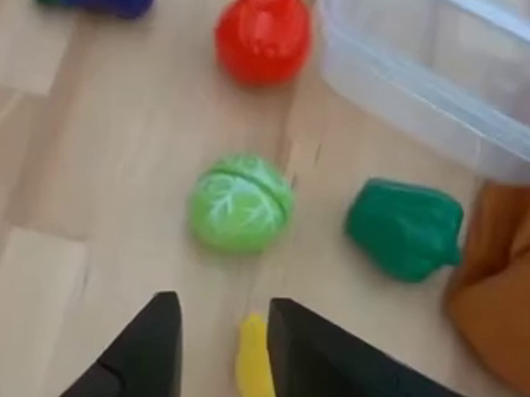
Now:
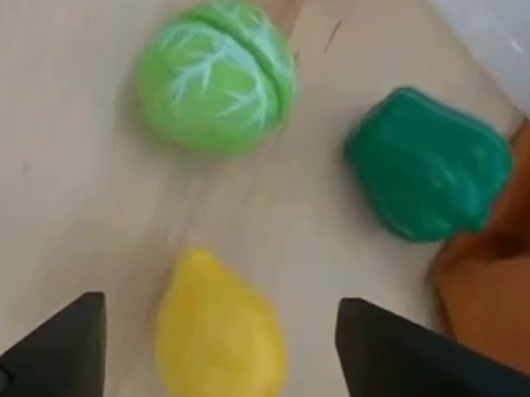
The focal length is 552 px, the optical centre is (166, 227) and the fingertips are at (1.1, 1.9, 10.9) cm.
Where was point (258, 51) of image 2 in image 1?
[257, 181]
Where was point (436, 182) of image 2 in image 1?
[408, 236]
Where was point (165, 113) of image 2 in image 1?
[211, 231]
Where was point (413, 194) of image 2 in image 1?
[396, 248]
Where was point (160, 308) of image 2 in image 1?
[236, 361]
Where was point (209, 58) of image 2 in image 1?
[229, 192]
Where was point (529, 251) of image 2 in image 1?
[502, 270]
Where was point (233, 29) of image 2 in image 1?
[239, 172]
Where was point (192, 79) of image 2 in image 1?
[221, 207]
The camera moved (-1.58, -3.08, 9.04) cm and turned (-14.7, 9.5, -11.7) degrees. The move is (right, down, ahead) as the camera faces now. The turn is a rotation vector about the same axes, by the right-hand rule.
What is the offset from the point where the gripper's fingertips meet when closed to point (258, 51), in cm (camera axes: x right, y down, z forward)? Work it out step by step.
Match in image 1: (257, 181)
Lens distortion: small
Without the rotation = (257, 181) rotated by (14.7, -9.5, 11.7) degrees = (190, 46)
Parallax in x = 190 - 258 = -68 px
Pixels from centre = 190 - 166 = 24 px
Depth = (focal length * move right - pixels from centre * move ahead) / parallax = (552 * (-1.58) - 24 * 9.04) / (-68) = (-872.16 - 216.96) / (-68) = -1089.12 / (-68) = 16.0 cm
Right of the camera = (x - centre x) * depth / focal length = (258 - 166) * 16.0 / 552 = 2.7 cm
Down from the camera = (y - centre y) * depth / focal length = (51 - 227) * 16.0 / 552 = -5.1 cm
From the fingertips = (right, down, depth) - fingertips = (2.7, -5.1, 16.0) - (1.1, 1.9, 10.9) = (1.6, -7.0, 5.1) cm
Between the fingers? no
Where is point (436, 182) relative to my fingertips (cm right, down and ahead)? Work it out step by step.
Match in image 1: (408, 236)
Lens distortion: small
Without the rotation = (408, 236) rotated by (14.7, -9.5, 11.7) degrees = (317, 135)
Parallax in x = 317 - 436 = -119 px
Pixels from centre = 317 - 166 = 151 px
Depth = (focal length * move right - pixels from centre * move ahead) / parallax = (552 * (-1.58) - 151 * 9.04) / (-119) = (-872.16 - 1365.04) / (-119) = -2237.2 / (-119) = 18.8 cm
Right of the camera = (x - centre x) * depth / focal length = (436 - 166) * 18.8 / 552 = 9.2 cm
Down from the camera = (y - centre y) * depth / focal length = (182 - 227) * 18.8 / 552 = -1.5 cm
From the fingertips = (right, down, depth) - fingertips = (9.2, -1.5, 18.8) - (1.1, 1.9, 10.9) = (8.1, -3.4, 7.9) cm
Between the fingers? no
